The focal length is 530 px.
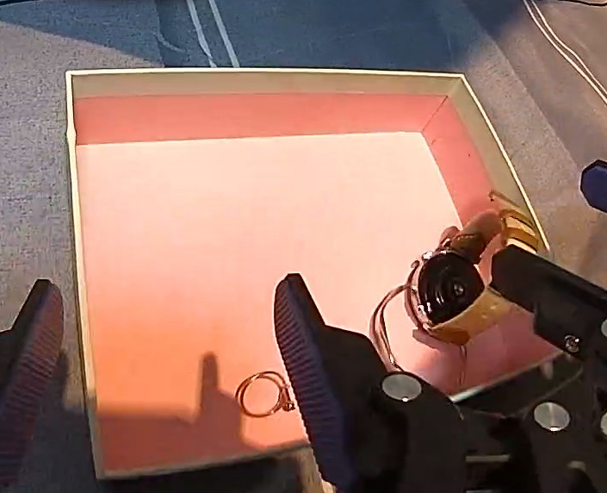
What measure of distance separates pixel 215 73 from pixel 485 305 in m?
0.148

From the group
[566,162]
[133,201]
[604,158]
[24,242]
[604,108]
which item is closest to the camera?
[24,242]

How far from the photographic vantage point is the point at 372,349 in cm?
10.0

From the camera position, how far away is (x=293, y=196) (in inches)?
9.80

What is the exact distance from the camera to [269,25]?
292 millimetres

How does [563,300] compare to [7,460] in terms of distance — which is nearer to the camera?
[7,460]

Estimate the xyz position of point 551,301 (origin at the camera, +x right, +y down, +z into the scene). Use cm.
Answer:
(7.0, 1.7, 13.6)

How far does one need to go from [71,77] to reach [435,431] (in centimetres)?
17.6

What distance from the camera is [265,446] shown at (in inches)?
7.64

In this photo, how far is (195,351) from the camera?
20.2cm

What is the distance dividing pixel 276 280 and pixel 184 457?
0.084 m

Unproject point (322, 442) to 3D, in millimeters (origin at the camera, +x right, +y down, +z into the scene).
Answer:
(5, 34, 89)

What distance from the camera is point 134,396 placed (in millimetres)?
186

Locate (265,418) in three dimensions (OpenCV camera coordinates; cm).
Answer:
(-1.2, 6.7, 20.0)

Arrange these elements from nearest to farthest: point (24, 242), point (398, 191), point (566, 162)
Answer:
point (24, 242)
point (398, 191)
point (566, 162)

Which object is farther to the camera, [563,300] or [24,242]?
[24,242]

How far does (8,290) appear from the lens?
0.594ft

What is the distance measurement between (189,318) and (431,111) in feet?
0.558

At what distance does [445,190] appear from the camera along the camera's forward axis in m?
0.285

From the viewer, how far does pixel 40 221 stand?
0.197 m

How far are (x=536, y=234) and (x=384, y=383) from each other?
0.171 metres

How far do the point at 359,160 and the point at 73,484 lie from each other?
20.0 cm

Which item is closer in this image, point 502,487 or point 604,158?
point 502,487
